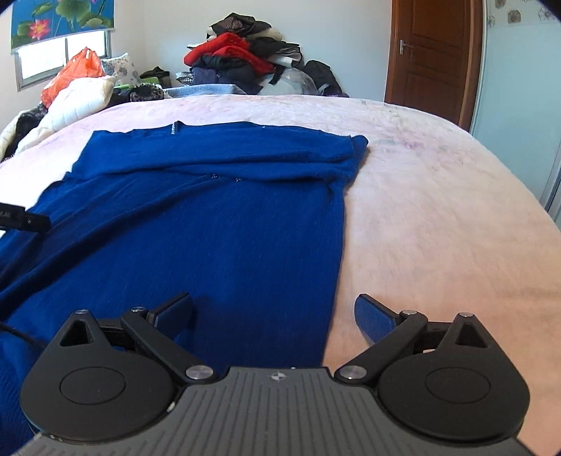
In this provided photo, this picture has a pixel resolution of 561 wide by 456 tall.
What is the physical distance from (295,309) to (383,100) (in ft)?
8.41

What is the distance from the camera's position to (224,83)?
1642 mm

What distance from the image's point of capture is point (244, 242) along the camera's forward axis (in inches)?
7.39

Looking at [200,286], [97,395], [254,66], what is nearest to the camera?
[97,395]

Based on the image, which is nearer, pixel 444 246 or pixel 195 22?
pixel 444 246

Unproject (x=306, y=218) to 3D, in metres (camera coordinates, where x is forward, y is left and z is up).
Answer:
(0.211, -0.023, 0.012)

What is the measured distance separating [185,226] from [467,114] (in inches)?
60.38

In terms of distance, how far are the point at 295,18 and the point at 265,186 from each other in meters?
2.50

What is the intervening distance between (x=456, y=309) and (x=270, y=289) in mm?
125

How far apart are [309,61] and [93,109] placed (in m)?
1.99

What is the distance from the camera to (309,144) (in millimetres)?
332

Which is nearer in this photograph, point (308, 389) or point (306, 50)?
point (308, 389)

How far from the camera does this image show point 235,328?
13.3 cm

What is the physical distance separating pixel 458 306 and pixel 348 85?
98.46 inches

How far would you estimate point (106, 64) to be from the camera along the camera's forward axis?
1.61 meters

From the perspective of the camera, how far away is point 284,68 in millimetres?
1828

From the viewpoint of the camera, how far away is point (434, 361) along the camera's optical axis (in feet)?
0.18

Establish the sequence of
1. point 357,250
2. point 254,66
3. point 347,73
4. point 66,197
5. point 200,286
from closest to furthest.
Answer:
1. point 200,286
2. point 357,250
3. point 66,197
4. point 254,66
5. point 347,73

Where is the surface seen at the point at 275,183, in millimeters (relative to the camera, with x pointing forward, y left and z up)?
(259, 3, 50)

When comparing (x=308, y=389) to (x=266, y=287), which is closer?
(x=308, y=389)

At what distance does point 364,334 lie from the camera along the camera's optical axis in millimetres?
130

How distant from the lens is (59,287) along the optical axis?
0.14 m

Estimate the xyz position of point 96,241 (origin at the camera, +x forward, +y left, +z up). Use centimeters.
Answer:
(18.1, 15.4, -0.7)
